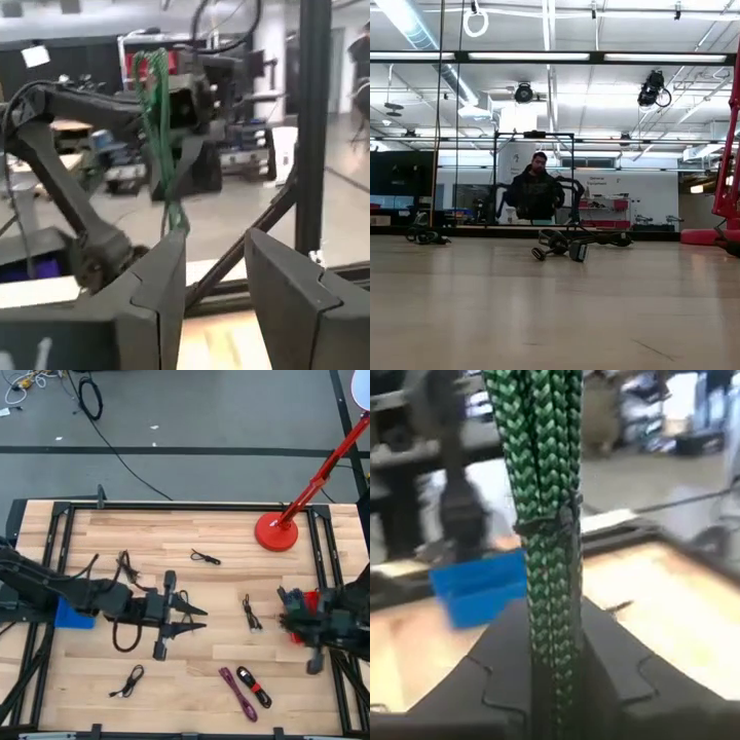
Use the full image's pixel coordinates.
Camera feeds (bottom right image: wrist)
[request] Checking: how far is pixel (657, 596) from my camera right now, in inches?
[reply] 29.1 in
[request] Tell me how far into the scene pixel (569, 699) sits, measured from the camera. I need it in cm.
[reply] 8.7 cm
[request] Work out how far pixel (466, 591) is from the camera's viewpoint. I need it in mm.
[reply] 756 mm
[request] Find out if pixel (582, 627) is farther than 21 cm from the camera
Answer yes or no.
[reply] no
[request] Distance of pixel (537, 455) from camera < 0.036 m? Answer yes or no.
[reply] no
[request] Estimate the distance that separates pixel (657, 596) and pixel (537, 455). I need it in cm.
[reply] 68.9 cm
